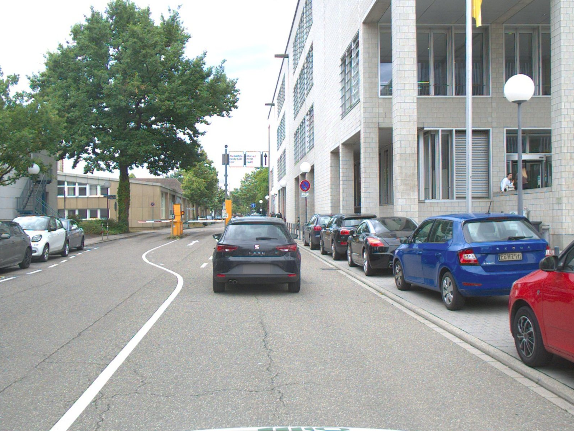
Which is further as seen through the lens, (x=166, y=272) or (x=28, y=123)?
(x=28, y=123)

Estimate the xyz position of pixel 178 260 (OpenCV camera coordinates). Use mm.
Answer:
(-3652, 1440, 19453)

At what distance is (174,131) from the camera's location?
47.2 metres

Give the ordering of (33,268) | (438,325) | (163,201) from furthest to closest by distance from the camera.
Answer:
(163,201)
(33,268)
(438,325)

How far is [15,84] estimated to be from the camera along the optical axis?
2865 cm

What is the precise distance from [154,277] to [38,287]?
2.62 metres

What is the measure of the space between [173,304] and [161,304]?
0.70 ft

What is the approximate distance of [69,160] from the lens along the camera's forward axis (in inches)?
1814

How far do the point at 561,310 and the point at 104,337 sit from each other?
5189 mm

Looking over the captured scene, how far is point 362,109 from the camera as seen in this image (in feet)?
81.5

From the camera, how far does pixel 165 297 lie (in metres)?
10.6

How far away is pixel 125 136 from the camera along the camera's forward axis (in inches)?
1745

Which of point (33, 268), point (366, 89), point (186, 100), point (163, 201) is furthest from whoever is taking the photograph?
point (163, 201)

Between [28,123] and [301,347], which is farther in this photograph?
[28,123]

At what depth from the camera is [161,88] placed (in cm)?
4169

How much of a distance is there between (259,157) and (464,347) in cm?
3332

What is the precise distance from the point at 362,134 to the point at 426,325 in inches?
682

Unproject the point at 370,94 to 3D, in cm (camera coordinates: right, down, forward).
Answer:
(350, -483, 2449)

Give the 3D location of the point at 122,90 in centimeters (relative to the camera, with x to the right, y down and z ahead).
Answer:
(-1188, -859, 4162)

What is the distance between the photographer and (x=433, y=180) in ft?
90.9

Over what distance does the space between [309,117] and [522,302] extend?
39.1 metres

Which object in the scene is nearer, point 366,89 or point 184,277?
point 184,277

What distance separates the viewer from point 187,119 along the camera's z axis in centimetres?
4575
